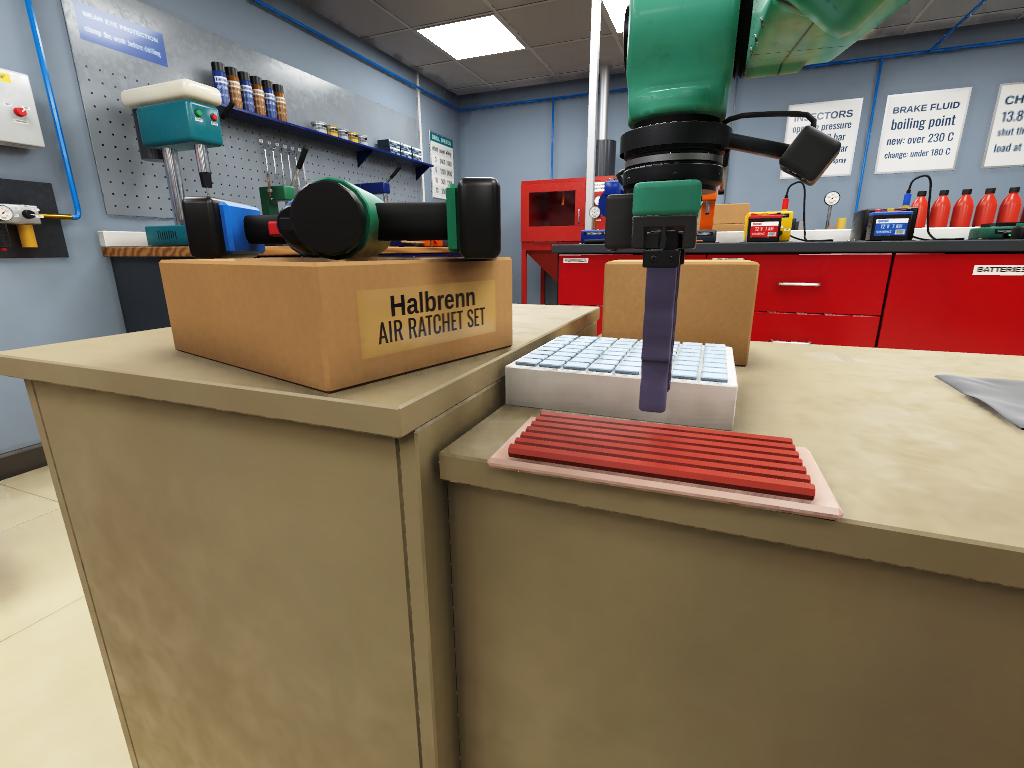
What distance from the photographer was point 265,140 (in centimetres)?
286.9

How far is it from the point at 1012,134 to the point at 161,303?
17.757ft

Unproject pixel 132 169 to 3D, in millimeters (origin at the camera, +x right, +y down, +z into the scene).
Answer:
(-1739, -983, 2239)

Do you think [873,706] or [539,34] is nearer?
[873,706]

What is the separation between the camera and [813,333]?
6.613 ft

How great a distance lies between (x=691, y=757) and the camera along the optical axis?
15.76 inches

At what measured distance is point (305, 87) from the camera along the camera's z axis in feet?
10.18

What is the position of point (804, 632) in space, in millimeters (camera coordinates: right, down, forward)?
(203, 173, 340)

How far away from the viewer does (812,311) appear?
199.8cm

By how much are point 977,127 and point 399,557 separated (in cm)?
503.7

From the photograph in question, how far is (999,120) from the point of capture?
345.2cm

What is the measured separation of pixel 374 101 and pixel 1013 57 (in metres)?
4.51

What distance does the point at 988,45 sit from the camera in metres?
3.36

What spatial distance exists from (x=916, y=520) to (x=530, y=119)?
507.8 cm

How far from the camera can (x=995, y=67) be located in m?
3.40

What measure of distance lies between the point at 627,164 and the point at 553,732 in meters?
0.48

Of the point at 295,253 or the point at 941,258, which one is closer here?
the point at 941,258

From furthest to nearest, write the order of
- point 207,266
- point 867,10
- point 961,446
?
point 207,266 > point 961,446 > point 867,10

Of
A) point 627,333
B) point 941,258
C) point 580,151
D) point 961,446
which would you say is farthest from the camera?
point 580,151

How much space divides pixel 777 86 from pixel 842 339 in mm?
2995

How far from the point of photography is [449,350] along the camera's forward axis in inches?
18.81

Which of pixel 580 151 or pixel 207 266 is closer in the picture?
pixel 207 266

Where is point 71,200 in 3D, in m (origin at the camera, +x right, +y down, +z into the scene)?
(-1.848, -0.770, 2.050)
